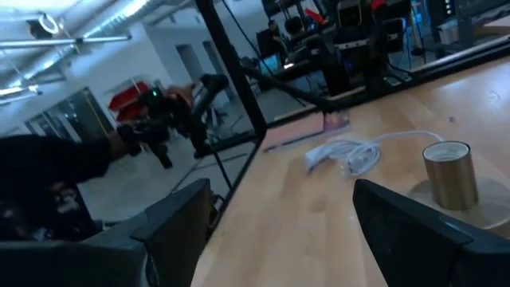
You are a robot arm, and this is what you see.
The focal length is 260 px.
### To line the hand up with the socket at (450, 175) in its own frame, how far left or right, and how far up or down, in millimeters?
183 millimeters to the right; 64 millimeters down.

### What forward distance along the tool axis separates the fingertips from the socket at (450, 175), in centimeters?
13.5 centimeters.

